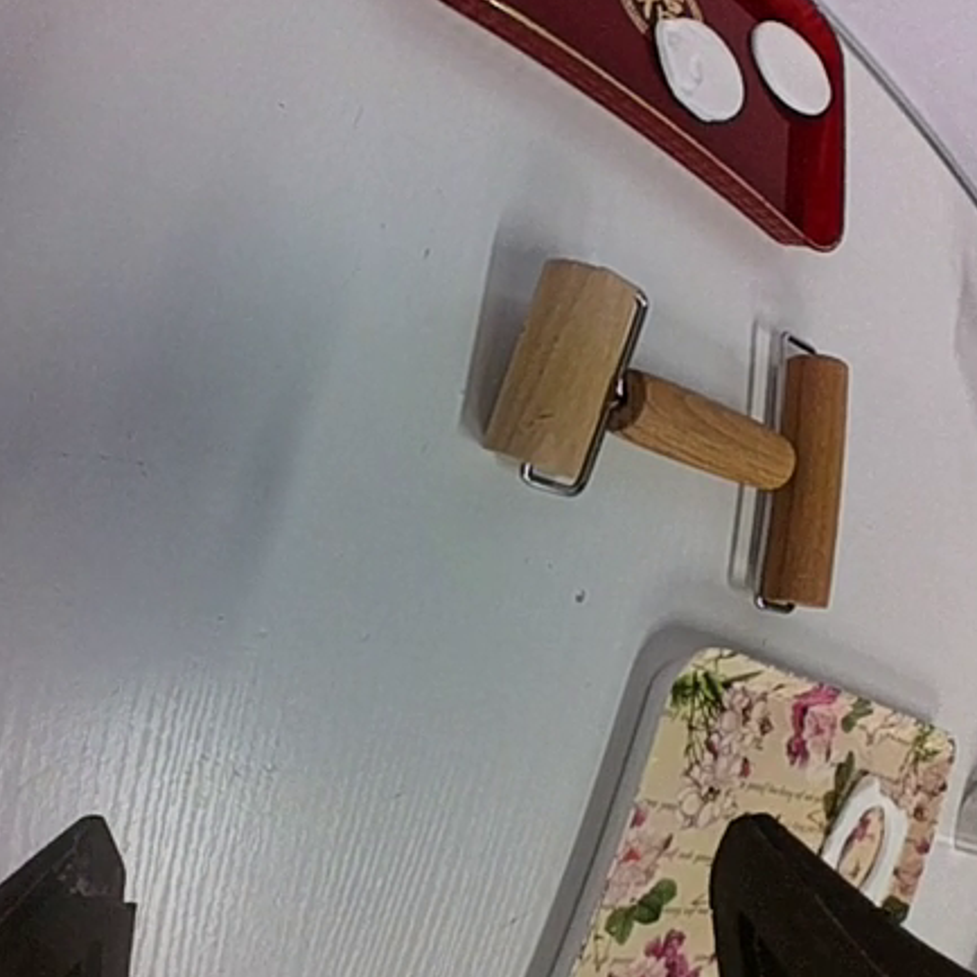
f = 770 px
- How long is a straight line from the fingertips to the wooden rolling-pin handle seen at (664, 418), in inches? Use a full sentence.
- The gap between the jaw tips and the wooden rolling-pin handle seen at (664, 418) is about 7.0 inches.
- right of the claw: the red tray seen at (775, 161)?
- yes
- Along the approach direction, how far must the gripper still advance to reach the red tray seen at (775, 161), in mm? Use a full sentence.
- To be level with the red tray seen at (775, 161), the gripper must still advance 296 millimeters.
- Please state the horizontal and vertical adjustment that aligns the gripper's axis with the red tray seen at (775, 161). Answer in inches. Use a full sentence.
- To line the gripper up with the red tray seen at (775, 161) in its own frame, it should move 6.4 inches to the right and 3.3 inches up.
